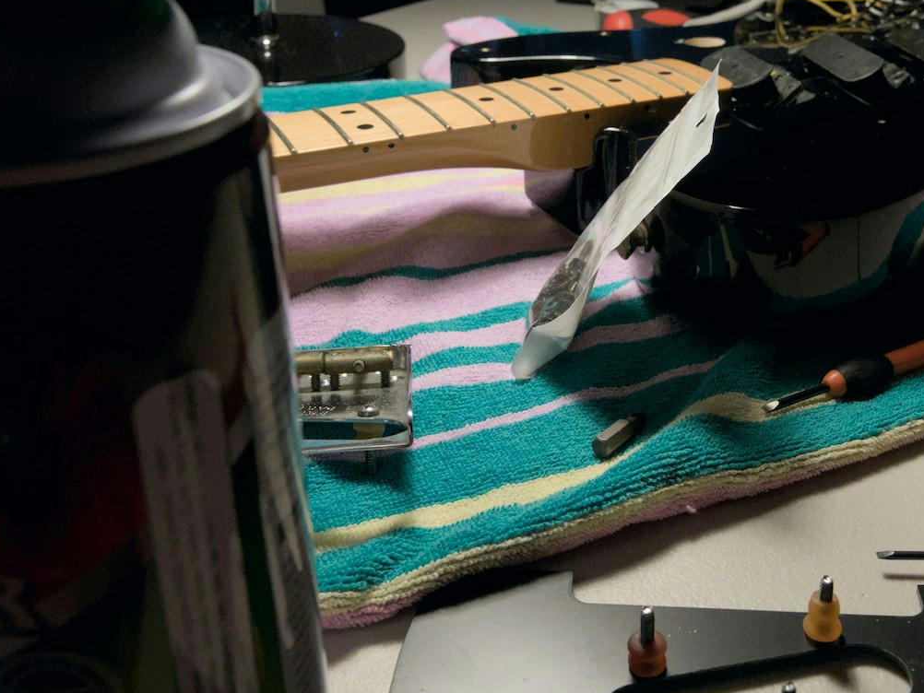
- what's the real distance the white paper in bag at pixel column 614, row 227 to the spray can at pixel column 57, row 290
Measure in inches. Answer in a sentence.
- The direct distance between the white paper in bag at pixel column 614, row 227 and the spray can at pixel column 57, row 290 works out to 9.6 inches.
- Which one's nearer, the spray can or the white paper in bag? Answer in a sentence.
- Between the spray can and the white paper in bag, the one closer to the camera is the spray can.
